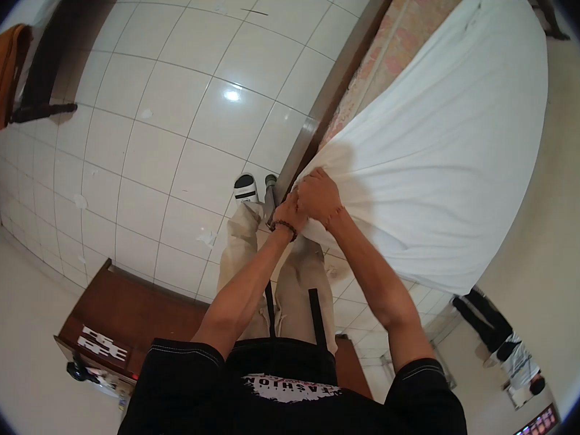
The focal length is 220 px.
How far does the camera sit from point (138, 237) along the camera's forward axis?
1.062 m

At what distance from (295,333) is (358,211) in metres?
0.331

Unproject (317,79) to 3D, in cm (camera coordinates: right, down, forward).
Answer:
(11.1, -55.1, 77.0)

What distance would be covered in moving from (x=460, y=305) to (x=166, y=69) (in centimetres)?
313.4

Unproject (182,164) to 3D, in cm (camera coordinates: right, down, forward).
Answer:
(-49.1, -24.5, 92.3)

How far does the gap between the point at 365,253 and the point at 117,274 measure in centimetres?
149.0

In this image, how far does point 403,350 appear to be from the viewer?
0.837ft

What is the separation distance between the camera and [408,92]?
41.3cm

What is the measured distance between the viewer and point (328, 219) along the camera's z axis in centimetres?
41.4

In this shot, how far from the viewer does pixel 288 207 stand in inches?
20.54

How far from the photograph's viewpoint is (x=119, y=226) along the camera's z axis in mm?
1013

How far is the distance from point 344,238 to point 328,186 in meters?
0.112

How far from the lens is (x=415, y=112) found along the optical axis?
43.9 centimetres

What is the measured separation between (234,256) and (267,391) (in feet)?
1.314

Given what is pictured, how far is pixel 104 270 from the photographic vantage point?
1.061 meters

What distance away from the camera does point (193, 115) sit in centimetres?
83.8

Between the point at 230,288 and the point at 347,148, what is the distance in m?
0.364

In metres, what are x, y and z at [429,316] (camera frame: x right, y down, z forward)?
(1.433, 1.005, 1.797)
